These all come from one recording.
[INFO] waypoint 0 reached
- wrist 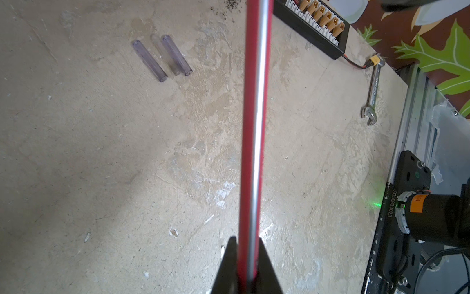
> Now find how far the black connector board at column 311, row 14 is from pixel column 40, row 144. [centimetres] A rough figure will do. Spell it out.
thirty-seven centimetres
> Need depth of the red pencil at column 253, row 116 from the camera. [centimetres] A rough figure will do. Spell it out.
six centimetres
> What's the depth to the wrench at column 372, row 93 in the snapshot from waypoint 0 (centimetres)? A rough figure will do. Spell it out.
thirty-three centimetres
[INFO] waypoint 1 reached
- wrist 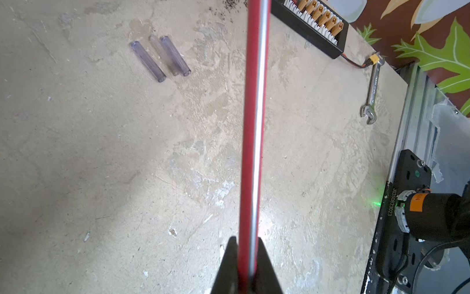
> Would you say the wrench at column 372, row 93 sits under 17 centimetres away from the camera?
nope
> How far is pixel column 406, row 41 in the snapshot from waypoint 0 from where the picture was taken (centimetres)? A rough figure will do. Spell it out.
thirty-eight centimetres
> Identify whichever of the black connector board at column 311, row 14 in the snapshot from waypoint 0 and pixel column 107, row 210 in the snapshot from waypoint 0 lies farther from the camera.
the black connector board at column 311, row 14 in the snapshot from waypoint 0
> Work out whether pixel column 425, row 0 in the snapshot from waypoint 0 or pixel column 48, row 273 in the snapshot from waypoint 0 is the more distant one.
pixel column 48, row 273 in the snapshot from waypoint 0
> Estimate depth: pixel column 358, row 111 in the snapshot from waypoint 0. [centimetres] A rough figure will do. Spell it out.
thirty-two centimetres
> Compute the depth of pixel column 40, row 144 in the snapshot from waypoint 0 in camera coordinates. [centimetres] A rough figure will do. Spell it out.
eighteen centimetres
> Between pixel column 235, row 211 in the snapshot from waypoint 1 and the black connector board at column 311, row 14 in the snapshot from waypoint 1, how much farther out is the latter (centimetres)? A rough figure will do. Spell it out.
seven centimetres
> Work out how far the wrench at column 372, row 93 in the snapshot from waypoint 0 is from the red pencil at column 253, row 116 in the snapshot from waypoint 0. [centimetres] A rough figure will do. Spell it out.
thirty-seven centimetres
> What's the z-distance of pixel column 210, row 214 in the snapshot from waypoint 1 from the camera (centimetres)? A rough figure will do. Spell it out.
twenty-one centimetres
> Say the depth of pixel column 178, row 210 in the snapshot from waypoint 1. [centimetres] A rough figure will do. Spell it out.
twenty-one centimetres
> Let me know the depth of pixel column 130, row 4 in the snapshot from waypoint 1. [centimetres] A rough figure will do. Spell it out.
twenty-three centimetres
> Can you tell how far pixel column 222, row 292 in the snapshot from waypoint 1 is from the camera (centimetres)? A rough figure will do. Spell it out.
six centimetres
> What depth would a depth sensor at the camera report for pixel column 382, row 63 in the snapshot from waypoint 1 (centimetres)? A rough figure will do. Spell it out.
thirty-five centimetres
